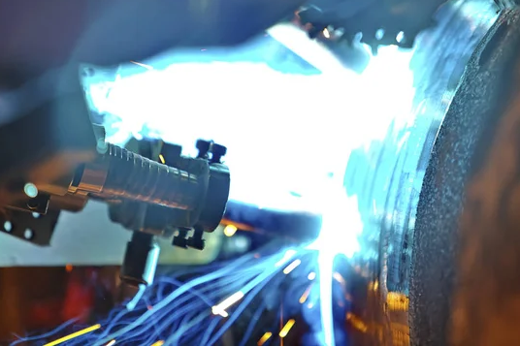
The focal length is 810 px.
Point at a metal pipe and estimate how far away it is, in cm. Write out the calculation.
Location: (141, 179)
Edge pixels: (77, 172), (207, 187)
Apparent span = sqrt((207 - 77)^2 + (187 - 172)^2) = 131 px
Real span ≈ 12.0 cm
Depth = focal length * real span / apparent span = 810 * 12.0 / 131 = 74.2 cm
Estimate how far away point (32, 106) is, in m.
0.625
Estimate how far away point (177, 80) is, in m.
0.884
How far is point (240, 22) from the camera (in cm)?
68.0
